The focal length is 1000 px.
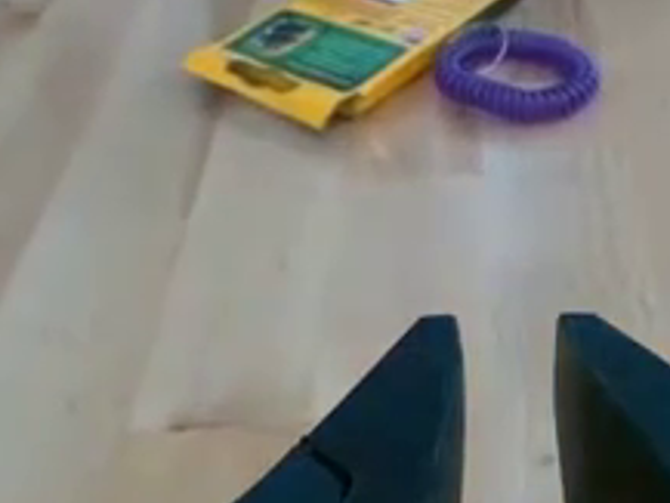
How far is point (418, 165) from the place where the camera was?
31.1 cm

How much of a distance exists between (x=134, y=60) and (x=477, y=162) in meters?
0.150

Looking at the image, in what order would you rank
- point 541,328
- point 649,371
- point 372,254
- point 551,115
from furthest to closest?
point 551,115
point 372,254
point 541,328
point 649,371

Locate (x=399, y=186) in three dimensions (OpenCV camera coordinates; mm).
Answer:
(20, -20, 304)

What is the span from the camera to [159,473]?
23.5 centimetres

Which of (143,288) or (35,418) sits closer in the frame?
(35,418)

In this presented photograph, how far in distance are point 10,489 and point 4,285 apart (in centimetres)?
7.4

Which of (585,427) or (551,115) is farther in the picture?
(551,115)

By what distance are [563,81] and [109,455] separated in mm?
189

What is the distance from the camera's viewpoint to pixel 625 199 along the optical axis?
11.15 inches

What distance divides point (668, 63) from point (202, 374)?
0.191 metres

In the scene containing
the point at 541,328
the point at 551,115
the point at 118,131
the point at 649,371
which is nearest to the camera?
the point at 649,371

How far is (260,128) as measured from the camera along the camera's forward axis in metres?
0.338

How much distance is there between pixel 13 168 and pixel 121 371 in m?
0.111

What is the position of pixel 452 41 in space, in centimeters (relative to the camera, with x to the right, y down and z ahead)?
(4.2, -7.4, 35.0)

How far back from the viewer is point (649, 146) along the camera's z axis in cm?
30.1

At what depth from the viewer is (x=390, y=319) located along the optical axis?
26.1cm

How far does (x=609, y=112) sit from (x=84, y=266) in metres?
0.167

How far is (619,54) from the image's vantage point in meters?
0.342

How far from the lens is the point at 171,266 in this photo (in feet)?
0.950

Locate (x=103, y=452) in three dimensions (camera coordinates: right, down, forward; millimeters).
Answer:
(-53, 46, 242)

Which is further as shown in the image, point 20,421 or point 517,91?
point 517,91

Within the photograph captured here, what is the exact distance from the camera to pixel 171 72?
1.228ft
